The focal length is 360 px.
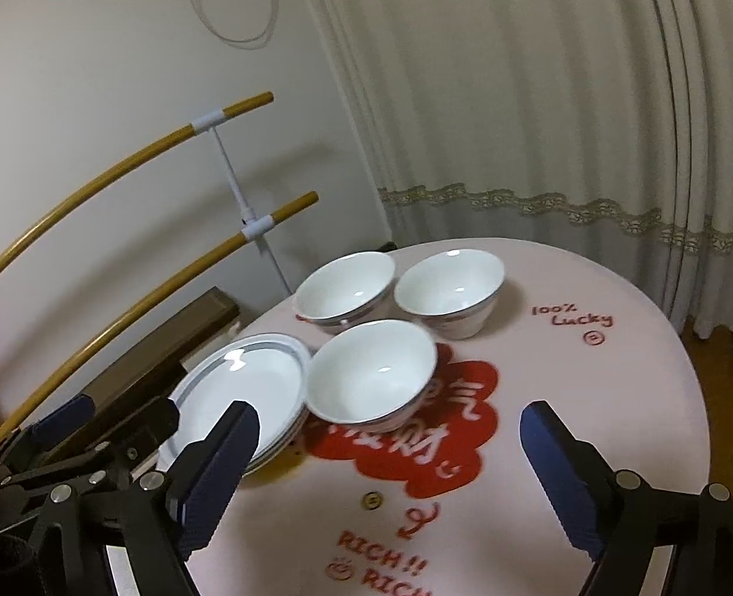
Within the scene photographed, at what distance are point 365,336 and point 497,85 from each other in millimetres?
1079

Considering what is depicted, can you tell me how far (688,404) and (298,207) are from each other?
1.35 m

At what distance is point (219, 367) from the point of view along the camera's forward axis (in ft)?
1.39

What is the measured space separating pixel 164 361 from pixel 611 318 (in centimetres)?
129.7

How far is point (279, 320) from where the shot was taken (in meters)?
0.55

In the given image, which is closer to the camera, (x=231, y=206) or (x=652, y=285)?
(x=652, y=285)

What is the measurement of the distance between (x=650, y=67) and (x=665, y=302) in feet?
2.42

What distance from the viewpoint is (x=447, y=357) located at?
0.35m

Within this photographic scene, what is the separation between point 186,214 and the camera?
133.2cm

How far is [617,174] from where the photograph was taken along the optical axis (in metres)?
0.86

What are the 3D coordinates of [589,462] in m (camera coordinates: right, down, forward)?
(0.055, 0.041, 0.071)

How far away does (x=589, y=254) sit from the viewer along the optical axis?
110.5cm

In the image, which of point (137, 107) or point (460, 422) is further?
point (137, 107)

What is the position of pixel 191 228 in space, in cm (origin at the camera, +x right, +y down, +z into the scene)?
(-72.6, -28.7, 136.0)

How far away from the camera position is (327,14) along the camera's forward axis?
1.30 meters

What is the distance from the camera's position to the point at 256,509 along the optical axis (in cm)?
28.6

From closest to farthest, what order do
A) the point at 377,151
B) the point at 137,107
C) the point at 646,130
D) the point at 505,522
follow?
the point at 505,522 < the point at 646,130 < the point at 137,107 < the point at 377,151

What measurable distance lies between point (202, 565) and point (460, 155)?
1.42 metres

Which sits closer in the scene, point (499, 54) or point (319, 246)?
point (499, 54)

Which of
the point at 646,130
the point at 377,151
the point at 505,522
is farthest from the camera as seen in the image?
the point at 377,151

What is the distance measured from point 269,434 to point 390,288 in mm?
194

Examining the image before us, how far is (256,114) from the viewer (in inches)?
55.41

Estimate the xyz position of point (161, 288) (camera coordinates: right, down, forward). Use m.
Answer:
(-0.699, -0.034, 1.096)
